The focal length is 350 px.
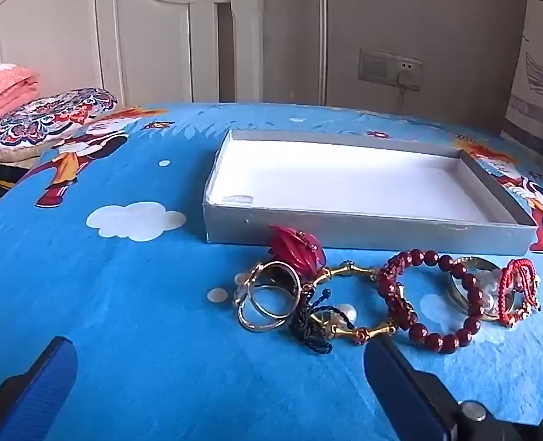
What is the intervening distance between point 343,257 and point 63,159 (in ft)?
1.200

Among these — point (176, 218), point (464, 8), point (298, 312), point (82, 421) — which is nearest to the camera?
point (82, 421)

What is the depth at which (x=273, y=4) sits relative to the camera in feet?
2.681

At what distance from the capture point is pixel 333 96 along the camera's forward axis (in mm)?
920

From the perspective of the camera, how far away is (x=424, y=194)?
13.33 inches

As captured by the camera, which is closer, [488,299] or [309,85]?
[488,299]

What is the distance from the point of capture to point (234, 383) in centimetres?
16.0

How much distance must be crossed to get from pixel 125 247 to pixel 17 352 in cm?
11.5

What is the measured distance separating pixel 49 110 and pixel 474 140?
0.908 metres

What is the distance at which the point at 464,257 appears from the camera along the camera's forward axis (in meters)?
0.242

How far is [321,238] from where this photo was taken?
0.826ft

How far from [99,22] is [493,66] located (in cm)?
116.9

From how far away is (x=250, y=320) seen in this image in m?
0.195

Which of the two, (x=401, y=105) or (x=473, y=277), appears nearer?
(x=473, y=277)

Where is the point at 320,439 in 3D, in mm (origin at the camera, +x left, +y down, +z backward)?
(-26, 99, -136)

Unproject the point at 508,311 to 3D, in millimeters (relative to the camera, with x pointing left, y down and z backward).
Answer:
(-173, 60, -202)

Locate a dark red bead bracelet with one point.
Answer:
(431, 297)

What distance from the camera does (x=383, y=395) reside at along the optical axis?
9.3 centimetres
